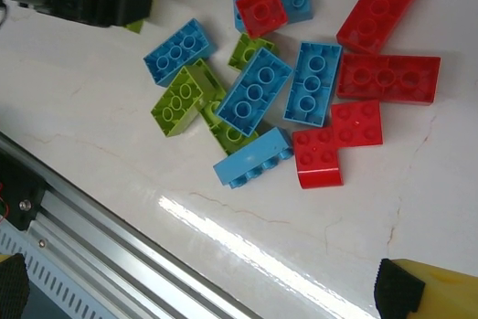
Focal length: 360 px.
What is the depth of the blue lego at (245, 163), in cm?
28.9
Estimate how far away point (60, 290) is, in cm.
41.6
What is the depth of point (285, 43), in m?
0.31
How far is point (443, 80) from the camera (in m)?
0.26
